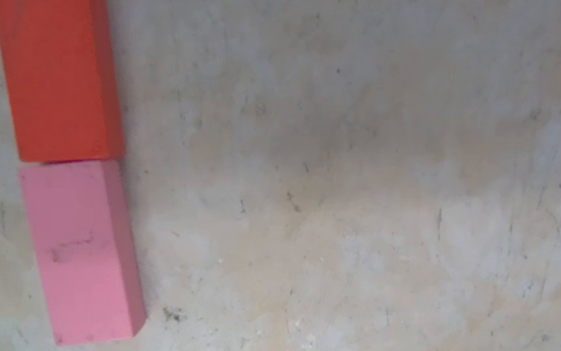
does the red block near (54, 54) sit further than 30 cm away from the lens no
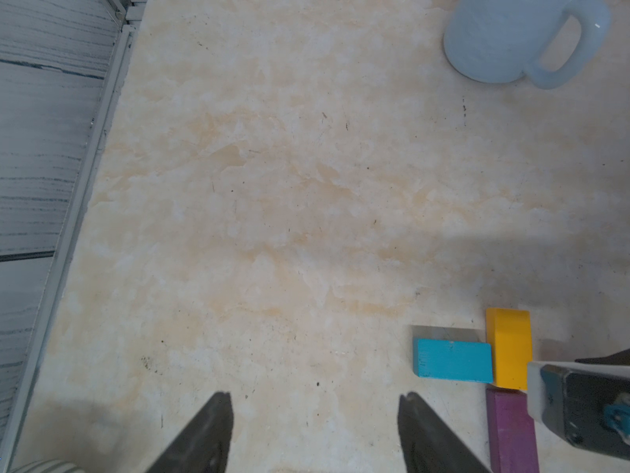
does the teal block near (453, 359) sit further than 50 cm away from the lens no
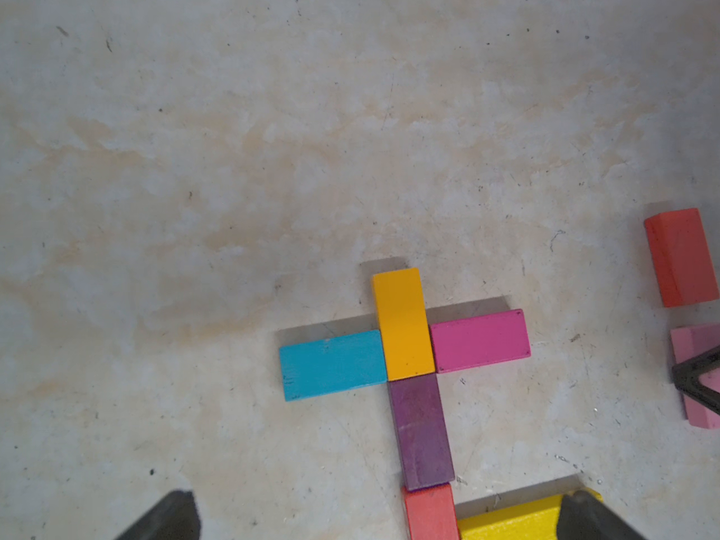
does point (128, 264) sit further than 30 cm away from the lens no
